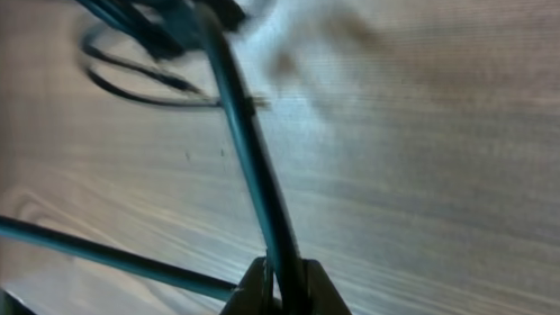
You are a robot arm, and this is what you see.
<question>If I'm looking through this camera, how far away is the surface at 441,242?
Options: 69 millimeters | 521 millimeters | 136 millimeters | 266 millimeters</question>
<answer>266 millimeters</answer>
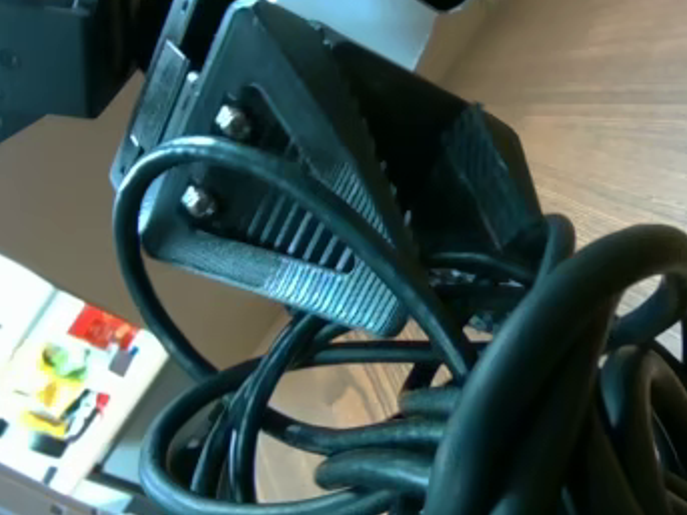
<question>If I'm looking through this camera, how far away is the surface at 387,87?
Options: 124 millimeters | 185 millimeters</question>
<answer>185 millimeters</answer>
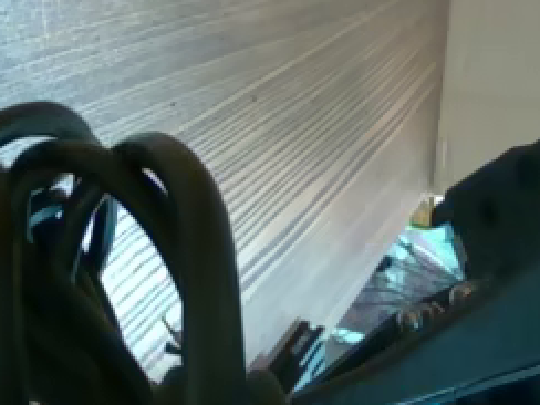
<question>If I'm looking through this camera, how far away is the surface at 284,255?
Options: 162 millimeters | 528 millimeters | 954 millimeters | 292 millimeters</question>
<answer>528 millimeters</answer>
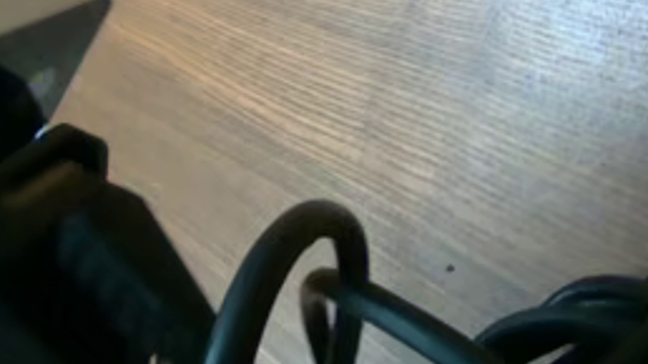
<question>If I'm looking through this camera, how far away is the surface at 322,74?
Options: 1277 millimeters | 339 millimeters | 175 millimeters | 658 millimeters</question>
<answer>339 millimeters</answer>
